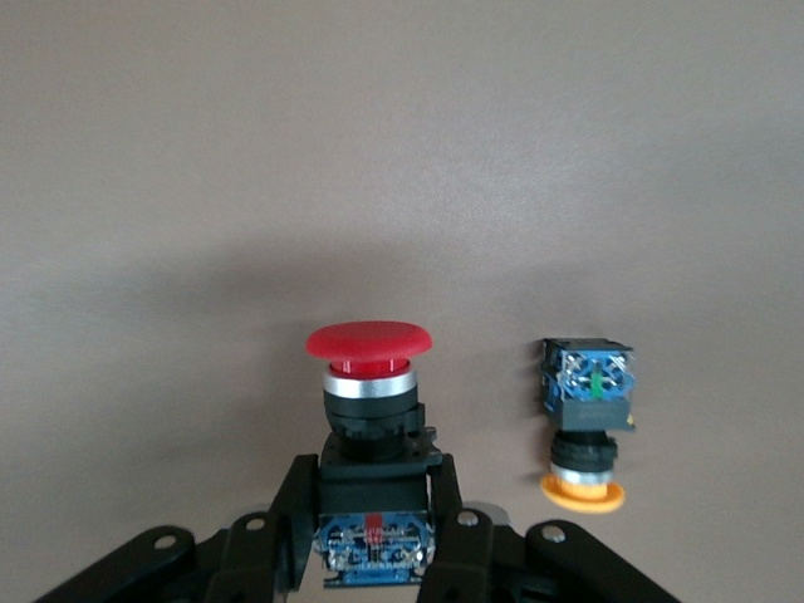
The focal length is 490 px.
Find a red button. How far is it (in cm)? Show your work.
Pixel: (367, 348)
Edge pixels: (309, 353), (430, 346)
Size in the image = √((430 − 309)² + (353 − 346)²) = 121 px
True size ≈ 3.6 cm
Depth = focal length × true size ÷ size in the image = 490 × 3.6 ÷ 121 = 14.6 cm
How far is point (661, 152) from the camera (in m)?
0.23
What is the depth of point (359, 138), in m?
0.23
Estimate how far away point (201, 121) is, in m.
0.22
